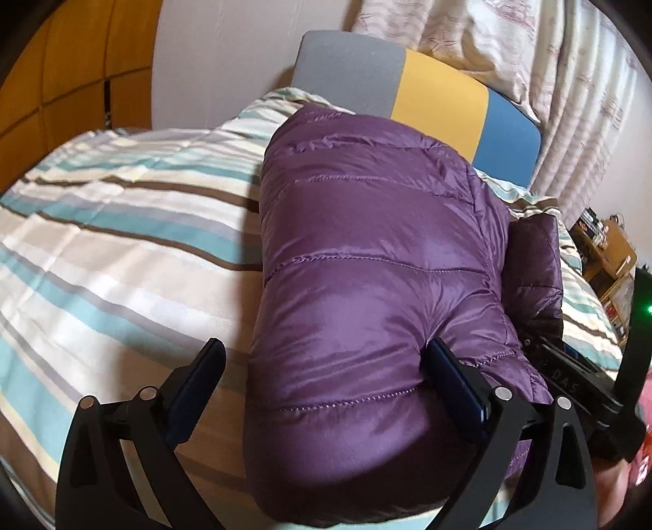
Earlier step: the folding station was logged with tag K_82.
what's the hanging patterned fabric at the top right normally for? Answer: It's a curtain, normally used to cover a window and block light.
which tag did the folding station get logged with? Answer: Tag K_82
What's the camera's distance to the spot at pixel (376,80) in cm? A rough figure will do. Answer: Looks like 70 cm.
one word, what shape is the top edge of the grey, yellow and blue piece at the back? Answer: Curved
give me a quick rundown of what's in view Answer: A folded purple quilted garment is lying on a bed with a striped sheet, with black gripper parts in the foreground. Behind it are a multicolored cushion or headboard, a patterned curtain and a brown paneled surface. Some clutter is visible off to the right.
